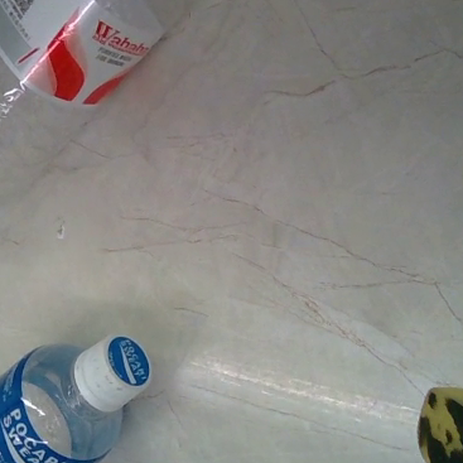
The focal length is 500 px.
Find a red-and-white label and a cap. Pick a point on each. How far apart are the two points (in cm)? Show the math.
Red-and-white label: pixel (70, 49), depth ≈ 20.5 cm
Cap: pixel (111, 371), depth ≈ 21.6 cm
Difference across the image ≈ 13.7 cm
Depth difference = 21.6 - 20.5 = 1.1 cm
Straight-line distance = sqrt(difference across the image^2 + depth difference^2) = sqrt(13.7^2 + 1.1^2) = 13.7 cm
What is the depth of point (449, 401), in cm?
8.4
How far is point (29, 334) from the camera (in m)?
0.307
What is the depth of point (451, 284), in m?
0.184
